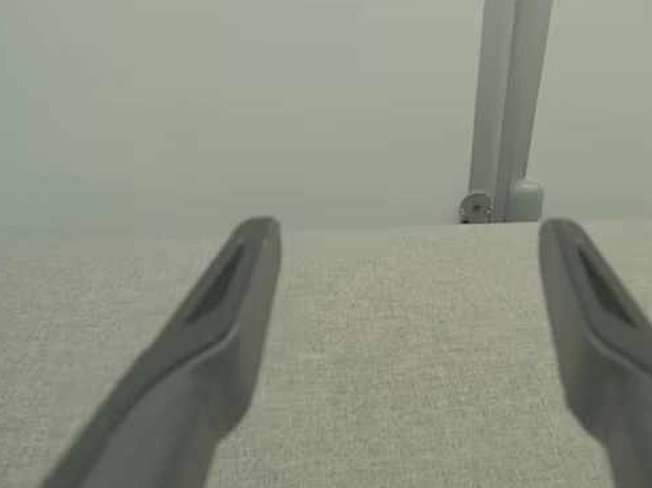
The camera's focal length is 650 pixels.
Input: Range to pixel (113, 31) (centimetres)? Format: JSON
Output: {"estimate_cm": 60.3}
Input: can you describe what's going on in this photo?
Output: two gripper fingers reach in from the left and right, held apart with nothing between their tips. below them is a plain woven-looking surface, and behind it is a pale, smooth backdrop with a post-like upright towards the right.
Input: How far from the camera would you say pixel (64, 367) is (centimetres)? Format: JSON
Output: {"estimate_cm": 28.9}
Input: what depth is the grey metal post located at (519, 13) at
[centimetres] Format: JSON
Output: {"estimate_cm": 61.0}
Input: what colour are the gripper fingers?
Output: the gripper fingers are dark grey.
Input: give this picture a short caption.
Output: open gripper over a fabric-like surface
